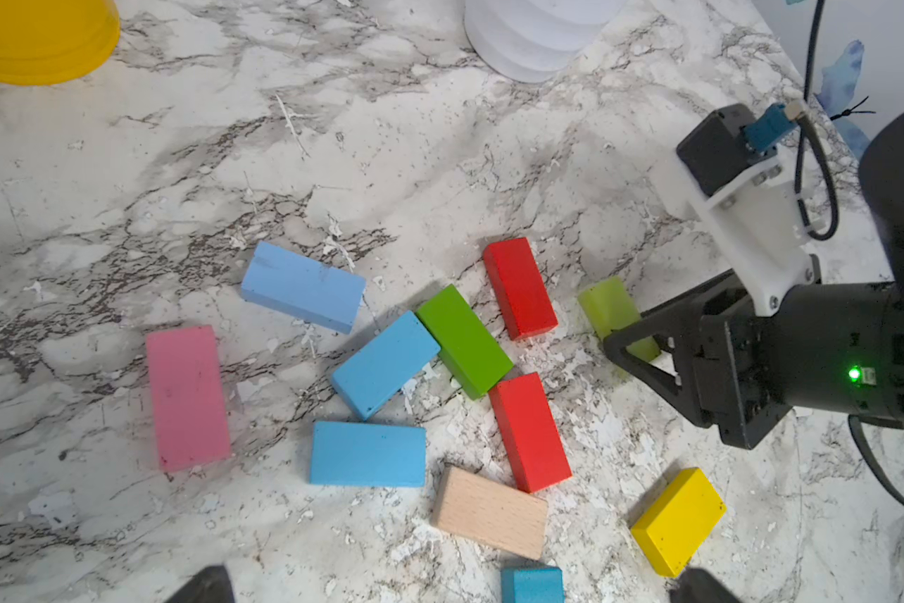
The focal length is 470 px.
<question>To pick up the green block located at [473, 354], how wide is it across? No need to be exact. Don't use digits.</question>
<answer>three centimetres</answer>
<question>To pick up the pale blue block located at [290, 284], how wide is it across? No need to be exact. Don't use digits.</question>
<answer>three centimetres</answer>
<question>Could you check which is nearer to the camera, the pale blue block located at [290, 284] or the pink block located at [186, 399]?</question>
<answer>the pink block</answer>
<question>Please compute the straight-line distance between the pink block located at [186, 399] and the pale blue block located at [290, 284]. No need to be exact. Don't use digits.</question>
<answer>seven centimetres</answer>
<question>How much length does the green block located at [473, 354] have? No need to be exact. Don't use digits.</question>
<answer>six centimetres</answer>
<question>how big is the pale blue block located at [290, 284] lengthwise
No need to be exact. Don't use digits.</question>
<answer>six centimetres</answer>
